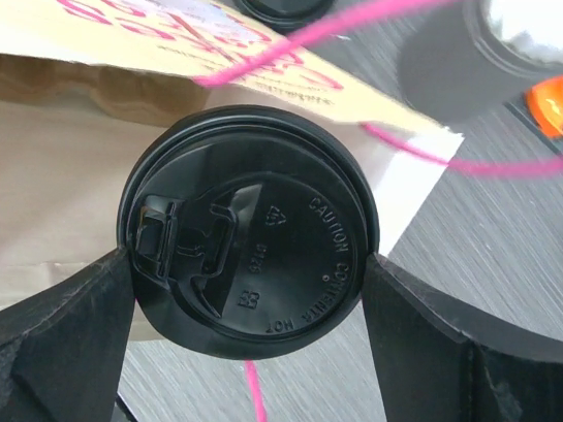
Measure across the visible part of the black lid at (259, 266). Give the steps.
Physical size ~ 8.4 cm
Endpoints: (213, 110), (285, 353)
Size in pixels = sqrt((285 - 213)**2 + (353 - 110)**2) = 253 px
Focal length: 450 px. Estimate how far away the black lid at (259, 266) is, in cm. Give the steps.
Distance = focal length * physical size / size in pixels = 450 * 8.4 / 253 = 14.9 cm
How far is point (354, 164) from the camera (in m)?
0.14
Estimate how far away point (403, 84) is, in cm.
43.5
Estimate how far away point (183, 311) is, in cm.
14.5
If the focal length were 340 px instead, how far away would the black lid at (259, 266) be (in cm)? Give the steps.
Distance = focal length * physical size / size in pixels = 340 * 8.4 / 253 = 11.3 cm
